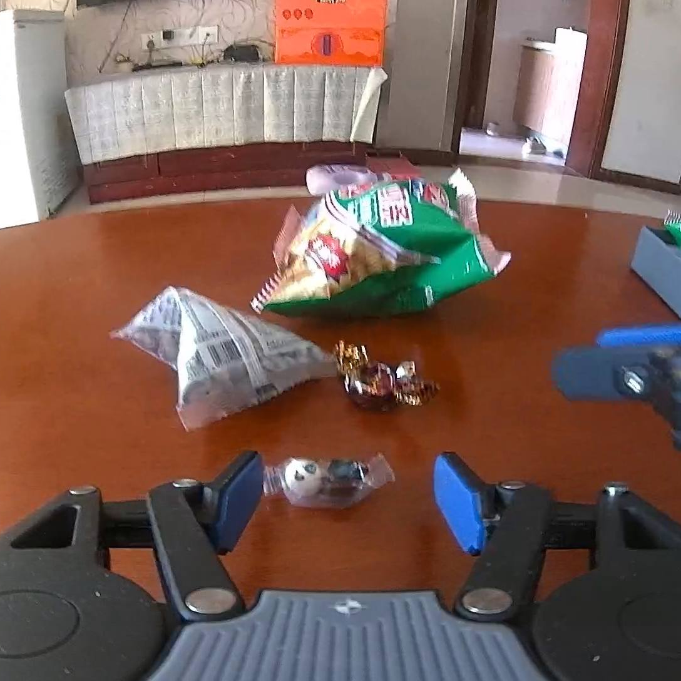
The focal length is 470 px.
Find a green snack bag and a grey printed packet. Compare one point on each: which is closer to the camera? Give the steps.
Green snack bag: at (383, 253), depth ≈ 24.2 cm
Grey printed packet: at (220, 353), depth ≈ 19.1 cm
Compare the depths: 19.1 < 24.2
Closer to the camera: grey printed packet
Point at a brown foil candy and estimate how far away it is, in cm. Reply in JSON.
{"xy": [383, 382], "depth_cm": 20.9}
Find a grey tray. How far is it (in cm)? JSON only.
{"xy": [677, 270], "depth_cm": 30.4}
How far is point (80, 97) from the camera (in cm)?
138.8
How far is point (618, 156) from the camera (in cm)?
236.9
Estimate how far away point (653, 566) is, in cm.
6.0
